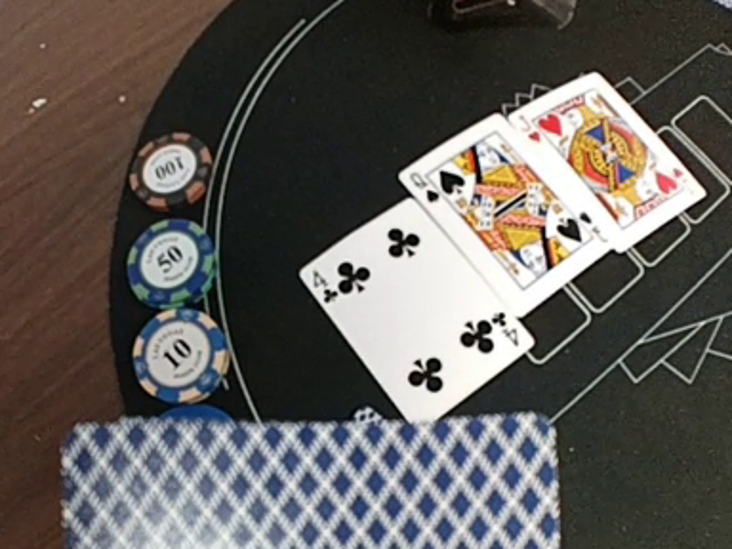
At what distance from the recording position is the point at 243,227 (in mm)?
284

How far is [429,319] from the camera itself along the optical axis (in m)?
0.263

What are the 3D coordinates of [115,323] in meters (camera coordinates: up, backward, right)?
(-0.021, -0.271, -0.112)

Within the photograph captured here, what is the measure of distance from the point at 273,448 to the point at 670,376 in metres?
0.227

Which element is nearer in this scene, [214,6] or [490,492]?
[490,492]

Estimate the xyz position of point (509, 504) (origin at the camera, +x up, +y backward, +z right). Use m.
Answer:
(-0.027, -0.072, 0.018)

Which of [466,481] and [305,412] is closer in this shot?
[466,481]

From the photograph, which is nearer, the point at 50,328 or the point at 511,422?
the point at 511,422

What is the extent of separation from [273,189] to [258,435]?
228 millimetres

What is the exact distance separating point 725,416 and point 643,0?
0.771ft

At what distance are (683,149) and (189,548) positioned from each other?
30.2 centimetres

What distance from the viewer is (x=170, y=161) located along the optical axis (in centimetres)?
28.9

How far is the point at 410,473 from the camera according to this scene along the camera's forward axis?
0.073 meters

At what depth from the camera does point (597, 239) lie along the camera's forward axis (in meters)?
0.274

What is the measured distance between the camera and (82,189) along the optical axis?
0.989 ft

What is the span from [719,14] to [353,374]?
303 mm

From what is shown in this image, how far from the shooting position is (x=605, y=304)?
263 millimetres

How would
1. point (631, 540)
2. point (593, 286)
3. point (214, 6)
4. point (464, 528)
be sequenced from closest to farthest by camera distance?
point (464, 528) → point (631, 540) → point (593, 286) → point (214, 6)

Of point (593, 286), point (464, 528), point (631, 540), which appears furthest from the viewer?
point (593, 286)

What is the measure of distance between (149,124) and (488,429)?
0.283 metres

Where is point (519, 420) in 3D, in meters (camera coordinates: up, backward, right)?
(-0.018, -0.076, 0.019)

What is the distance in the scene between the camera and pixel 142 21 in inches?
13.58

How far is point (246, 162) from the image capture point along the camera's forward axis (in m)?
0.298
